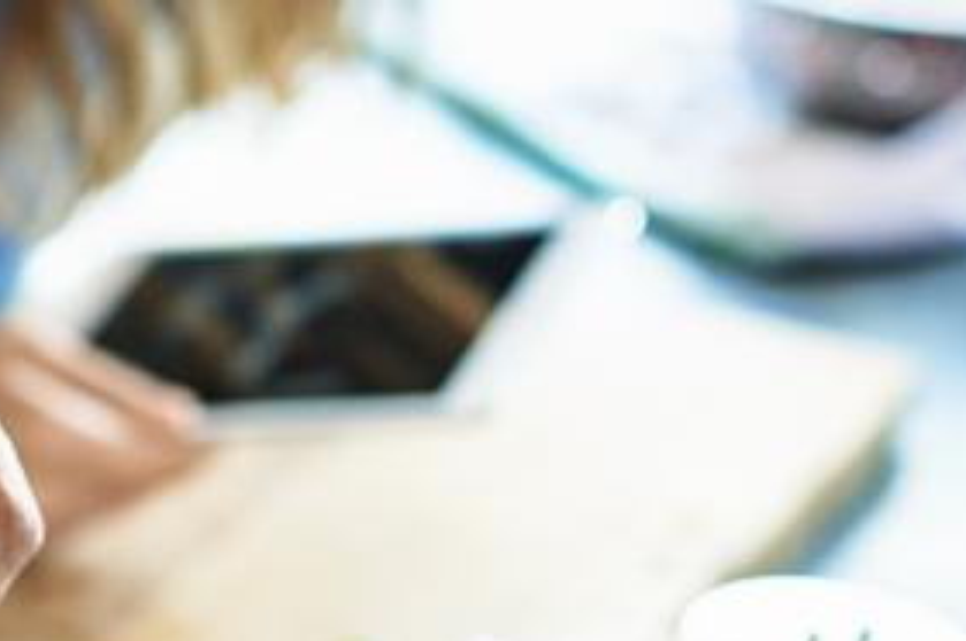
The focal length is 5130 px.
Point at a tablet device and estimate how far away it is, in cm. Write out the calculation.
Position in the image: (315, 318)
Edges: (94, 339), (515, 287)
Size in the image = sqrt((515 - 94)^2 + (339 - 287)^2) = 424 px
Physical size ≈ 16.6 cm
Depth = focal length * physical size / size in the image = 5130 * 16.6 / 424 = 200.8 cm
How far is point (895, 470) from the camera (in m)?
2.06
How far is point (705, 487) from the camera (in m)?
1.98
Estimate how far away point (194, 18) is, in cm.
203.2
